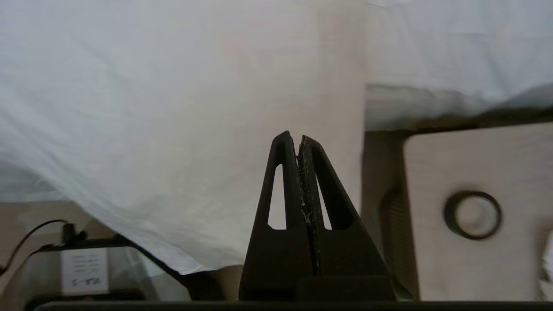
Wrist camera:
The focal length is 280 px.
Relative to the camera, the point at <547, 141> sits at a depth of 34.4 centimeters.
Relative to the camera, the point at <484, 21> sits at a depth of 29.2 centimeters.
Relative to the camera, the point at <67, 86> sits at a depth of 23.6 centimeters.
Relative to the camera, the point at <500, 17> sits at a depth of 29.0 centimeters.
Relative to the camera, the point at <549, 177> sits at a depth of 34.0 centimeters.
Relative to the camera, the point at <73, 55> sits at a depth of 23.0 centimeters.
